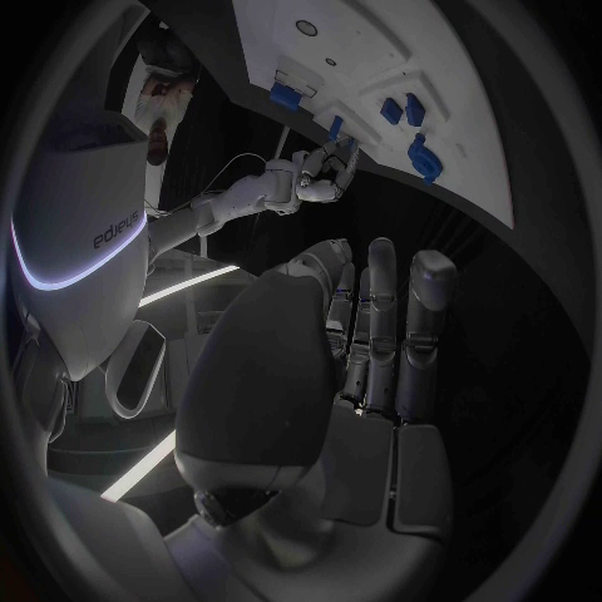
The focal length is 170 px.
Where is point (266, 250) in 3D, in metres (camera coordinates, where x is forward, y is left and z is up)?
(1.684, 0.379, 0.433)

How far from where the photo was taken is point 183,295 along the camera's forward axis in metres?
1.935

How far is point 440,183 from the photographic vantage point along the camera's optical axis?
22.2 cm

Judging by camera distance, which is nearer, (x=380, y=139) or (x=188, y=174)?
(x=380, y=139)

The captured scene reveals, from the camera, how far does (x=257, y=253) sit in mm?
1695

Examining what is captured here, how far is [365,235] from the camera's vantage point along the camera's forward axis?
924 mm

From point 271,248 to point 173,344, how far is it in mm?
1523

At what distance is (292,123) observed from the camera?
0.480m

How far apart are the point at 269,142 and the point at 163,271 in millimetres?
2305

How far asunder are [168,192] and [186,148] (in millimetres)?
369

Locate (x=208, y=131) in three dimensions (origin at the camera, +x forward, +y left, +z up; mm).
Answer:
(1023, 795, 1161)

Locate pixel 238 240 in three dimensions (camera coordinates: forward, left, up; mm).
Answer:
(1616, 657, 513)

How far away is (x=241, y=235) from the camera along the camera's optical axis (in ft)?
5.226

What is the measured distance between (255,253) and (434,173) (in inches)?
66.02

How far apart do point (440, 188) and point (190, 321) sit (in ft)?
7.249

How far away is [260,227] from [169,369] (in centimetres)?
176.7

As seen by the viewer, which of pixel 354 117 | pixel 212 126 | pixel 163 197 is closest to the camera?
pixel 354 117

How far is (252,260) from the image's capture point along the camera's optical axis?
1.728 meters

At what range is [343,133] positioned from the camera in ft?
0.996

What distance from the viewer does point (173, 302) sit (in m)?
1.856

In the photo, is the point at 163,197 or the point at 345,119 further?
the point at 163,197

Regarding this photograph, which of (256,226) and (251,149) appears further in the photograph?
(256,226)

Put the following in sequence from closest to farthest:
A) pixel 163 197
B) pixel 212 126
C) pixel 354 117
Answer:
pixel 354 117 < pixel 212 126 < pixel 163 197
